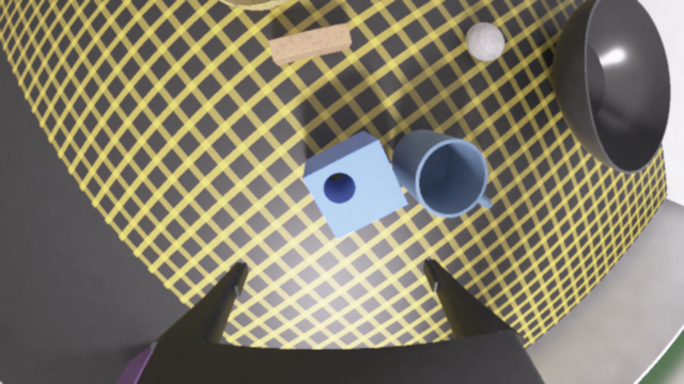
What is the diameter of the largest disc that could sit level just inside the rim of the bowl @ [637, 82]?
21.6 centimeters
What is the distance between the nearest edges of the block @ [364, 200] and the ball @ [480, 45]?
14.5 centimeters
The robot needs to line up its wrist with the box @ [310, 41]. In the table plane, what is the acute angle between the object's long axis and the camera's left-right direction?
13°
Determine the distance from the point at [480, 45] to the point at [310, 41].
17.0 centimeters
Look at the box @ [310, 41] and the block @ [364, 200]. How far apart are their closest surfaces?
8.7 centimeters
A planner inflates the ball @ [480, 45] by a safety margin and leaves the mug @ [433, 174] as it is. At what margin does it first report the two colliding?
9.5 centimeters
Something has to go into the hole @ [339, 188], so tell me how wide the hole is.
2.7 centimeters
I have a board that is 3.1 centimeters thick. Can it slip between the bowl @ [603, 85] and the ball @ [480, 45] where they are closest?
Yes
